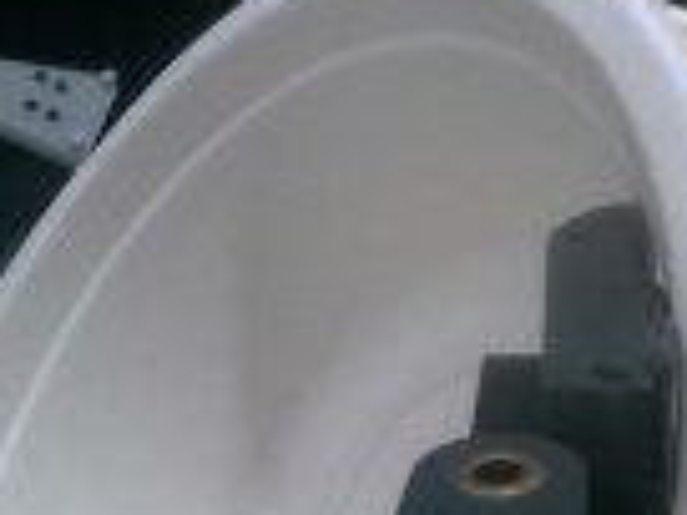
[request] What is the true 3D distance from point (164,138) to point (133,310)? No need to be exact.
[reply] 3 cm
[request] Depth to the bowl seen at (270,366), please. No need to be exact.
[reply] 20 cm
[request] How much distance separates the camera from point (32,461)? No need to be exact.
[reply] 20 cm
